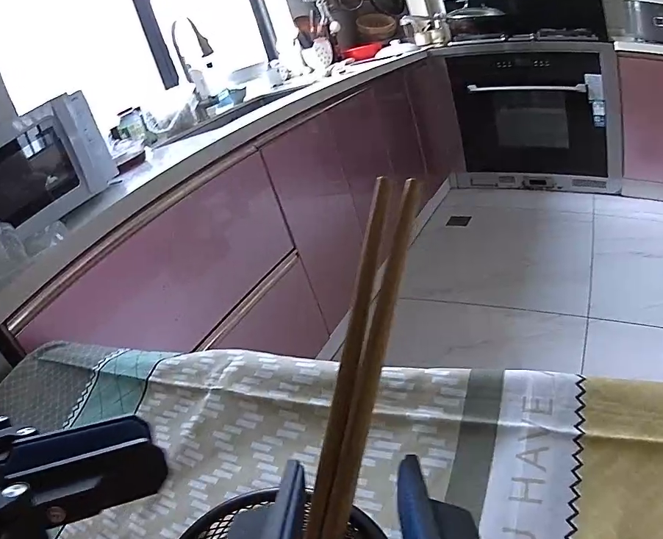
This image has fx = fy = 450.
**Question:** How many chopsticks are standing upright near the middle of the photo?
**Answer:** There are two chopsticks.

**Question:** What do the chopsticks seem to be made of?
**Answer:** They seem to be made of wood or bamboo.

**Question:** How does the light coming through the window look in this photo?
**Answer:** Very bright and overexposed

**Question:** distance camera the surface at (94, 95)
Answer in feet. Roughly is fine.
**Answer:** approximately 4 feet

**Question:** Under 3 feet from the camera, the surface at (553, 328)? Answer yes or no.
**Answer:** no

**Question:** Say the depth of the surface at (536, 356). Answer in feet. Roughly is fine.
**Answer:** approximately 4 feet

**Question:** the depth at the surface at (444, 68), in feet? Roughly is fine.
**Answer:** approximately 7 feet

